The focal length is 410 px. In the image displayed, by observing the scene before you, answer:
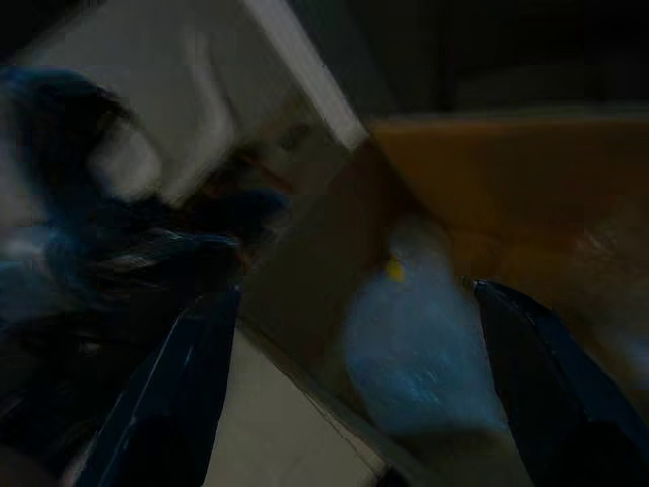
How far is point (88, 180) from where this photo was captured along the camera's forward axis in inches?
8.33

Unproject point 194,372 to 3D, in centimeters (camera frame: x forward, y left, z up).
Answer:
(7.3, 2.3, -2.4)

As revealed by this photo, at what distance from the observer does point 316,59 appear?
89.2 centimetres

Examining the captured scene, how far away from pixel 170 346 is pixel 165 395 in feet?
0.034

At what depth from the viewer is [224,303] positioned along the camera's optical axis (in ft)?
0.303

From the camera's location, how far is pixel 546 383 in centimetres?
7.3

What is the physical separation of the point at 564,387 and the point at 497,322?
0.027 meters

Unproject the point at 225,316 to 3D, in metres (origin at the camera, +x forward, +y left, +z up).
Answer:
(0.093, 0.022, -0.018)

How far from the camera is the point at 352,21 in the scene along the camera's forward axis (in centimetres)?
87.5

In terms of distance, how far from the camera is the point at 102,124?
0.200m

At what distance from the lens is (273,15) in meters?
0.870

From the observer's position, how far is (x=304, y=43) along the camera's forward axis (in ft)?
2.868

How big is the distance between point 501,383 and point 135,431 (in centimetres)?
7.2

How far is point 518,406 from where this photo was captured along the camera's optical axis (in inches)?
3.18

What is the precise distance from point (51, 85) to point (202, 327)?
165mm

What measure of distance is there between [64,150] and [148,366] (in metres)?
0.174

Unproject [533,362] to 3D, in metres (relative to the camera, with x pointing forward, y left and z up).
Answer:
(0.077, -0.040, -0.024)

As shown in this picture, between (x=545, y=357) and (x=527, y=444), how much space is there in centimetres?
1.8
